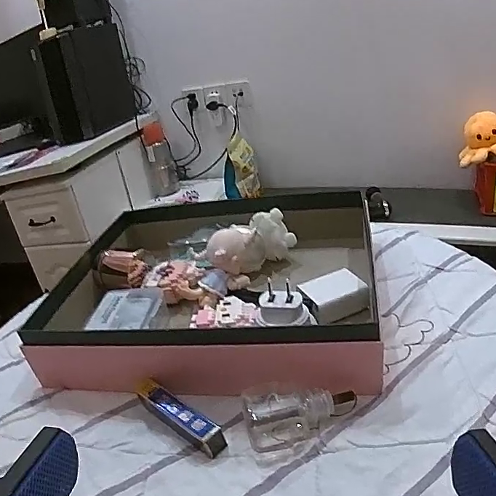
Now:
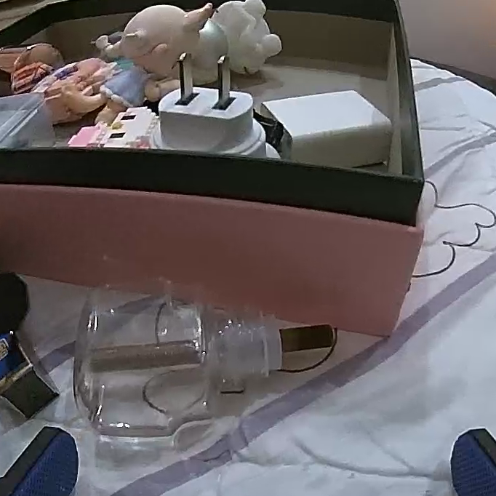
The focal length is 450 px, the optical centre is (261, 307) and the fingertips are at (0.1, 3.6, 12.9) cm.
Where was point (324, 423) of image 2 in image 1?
[358, 432]
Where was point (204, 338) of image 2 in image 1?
[301, 404]
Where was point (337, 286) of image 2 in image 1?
[353, 374]
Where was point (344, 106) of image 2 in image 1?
[342, 279]
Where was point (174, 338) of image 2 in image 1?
[286, 407]
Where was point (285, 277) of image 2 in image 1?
[328, 373]
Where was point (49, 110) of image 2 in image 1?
[164, 297]
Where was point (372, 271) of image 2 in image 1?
[366, 364]
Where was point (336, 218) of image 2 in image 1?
[348, 344]
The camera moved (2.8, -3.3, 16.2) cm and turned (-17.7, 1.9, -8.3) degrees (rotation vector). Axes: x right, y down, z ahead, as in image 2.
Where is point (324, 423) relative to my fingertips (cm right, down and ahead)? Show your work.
In image 1: (358, 432)
Lens distortion: too large to triangulate
Depth by eye ≈ 12.3 cm
Right of the camera ≈ 1.8 cm
Down from the camera ≈ 3.3 cm
From the fingertips = (right, down, depth) − fingertips = (1.8, 3.3, 12.3) − (0.1, 3.6, 12.9) = (1.7, -0.3, -0.6) cm
Is that point where the fingertips would close? yes
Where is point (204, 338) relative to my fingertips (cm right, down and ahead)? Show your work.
In image 1: (301, 404)
Lens distortion: small
Corrected for the turn = (301, 404) rotated by (17.7, -1.9, 8.3) degrees = (281, 267)
Disparity in x = 281 − 204 = 77 px
Pixels from centre = 281 − 261 = 20 px
Depth = (focal length × move right − pixels from centre × move ahead) ÷ disparity = (450 × 2.8 − 20 × 16.2) ÷ 77 = (1260 − 324) ÷ 77 = 936 ÷ 77 = 12.2 cm
Right of the camera = (x − centre x) × depth ÷ focal length = (204 − 261) × 12.2 ÷ 450 = -1.5 cm
Down from the camera = (y − centre y) × depth ÷ focal length = (338 − 307) × 12.2 ÷ 450 = 0.8 cm
From the fingertips = (right, down, depth) − fingertips = (-1.5, 0.8, 12.2) − (0.1, 3.6, 12.9) = (-1.6, -2.8, -0.7) cm
Is that point where the fingertips would close? no
